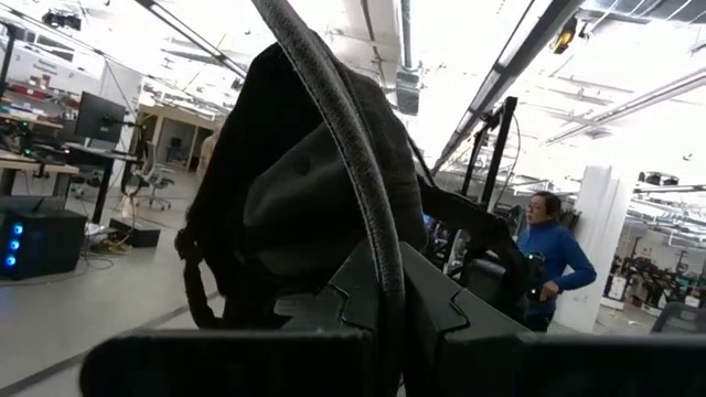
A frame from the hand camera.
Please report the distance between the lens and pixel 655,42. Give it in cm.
Somewhere near 279.4 cm.

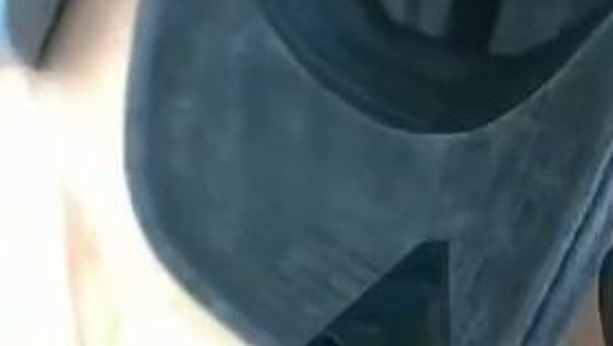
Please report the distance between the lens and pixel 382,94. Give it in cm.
Somewhere near 17.0 cm.

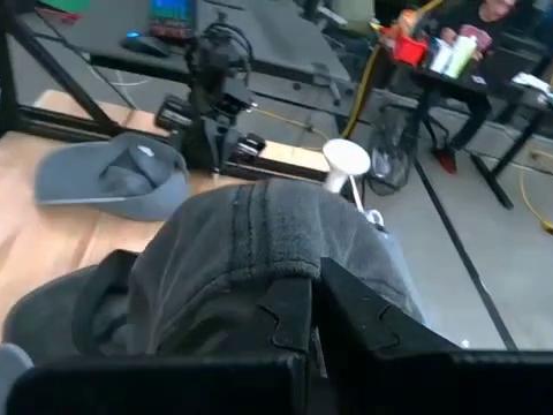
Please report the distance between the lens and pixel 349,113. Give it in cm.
Somewhere near 297.6 cm.

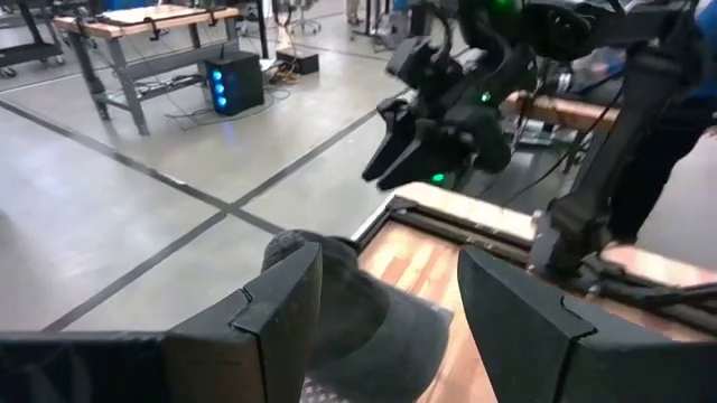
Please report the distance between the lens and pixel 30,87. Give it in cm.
Somewhere near 407.5 cm.

